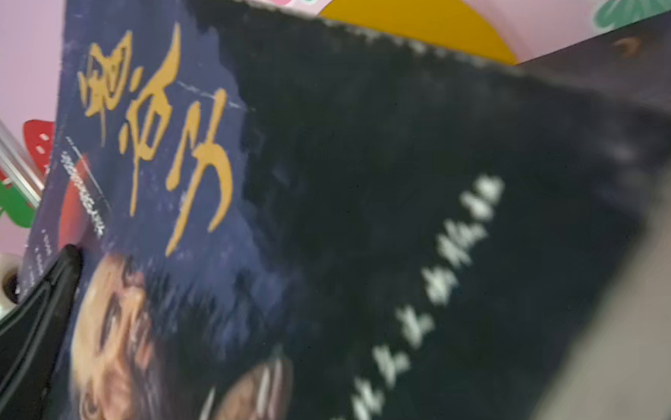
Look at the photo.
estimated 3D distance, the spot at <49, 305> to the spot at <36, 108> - 68 cm
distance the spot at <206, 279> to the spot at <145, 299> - 3 cm
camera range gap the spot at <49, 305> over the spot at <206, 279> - 5 cm
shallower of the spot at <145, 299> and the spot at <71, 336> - the spot at <145, 299>
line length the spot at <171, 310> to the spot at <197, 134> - 4 cm
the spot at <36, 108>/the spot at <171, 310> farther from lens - the spot at <36, 108>
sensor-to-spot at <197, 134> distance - 11 cm
